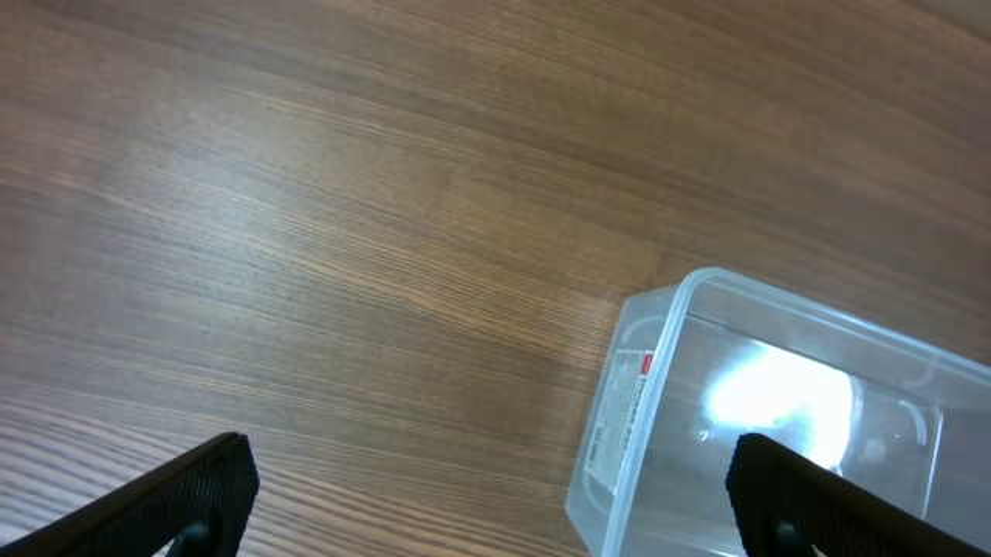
The distance from the fingertips to the container located at (737, 361) is 33.7 cm.
